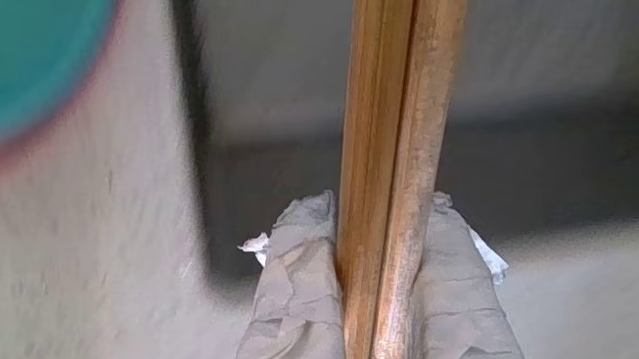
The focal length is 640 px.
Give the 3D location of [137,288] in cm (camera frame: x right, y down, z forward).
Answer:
(-7.9, 4.7, 26.8)

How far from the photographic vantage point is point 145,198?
259mm

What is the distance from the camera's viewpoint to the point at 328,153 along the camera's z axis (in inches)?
11.12

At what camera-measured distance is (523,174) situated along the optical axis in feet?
1.114

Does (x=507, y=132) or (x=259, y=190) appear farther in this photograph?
(x=507, y=132)

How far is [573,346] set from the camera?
1.106 feet

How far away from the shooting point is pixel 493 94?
0.359 m

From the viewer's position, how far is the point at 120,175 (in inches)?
9.98

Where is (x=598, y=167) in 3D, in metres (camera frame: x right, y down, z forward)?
(0.151, -0.006, 0.351)

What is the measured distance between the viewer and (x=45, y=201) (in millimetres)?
249

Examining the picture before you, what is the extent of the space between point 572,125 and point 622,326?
114 mm

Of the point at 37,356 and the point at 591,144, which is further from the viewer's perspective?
the point at 591,144

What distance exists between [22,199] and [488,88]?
0.803ft

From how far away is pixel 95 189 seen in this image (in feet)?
0.828

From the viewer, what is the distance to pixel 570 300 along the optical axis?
1.073ft

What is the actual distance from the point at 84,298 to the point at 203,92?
0.101 metres

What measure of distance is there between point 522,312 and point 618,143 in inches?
4.65

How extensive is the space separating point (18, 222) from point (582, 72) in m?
0.305

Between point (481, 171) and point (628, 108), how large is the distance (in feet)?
0.366

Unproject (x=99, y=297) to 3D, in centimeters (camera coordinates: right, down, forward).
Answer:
(-9.5, 5.1, 26.5)
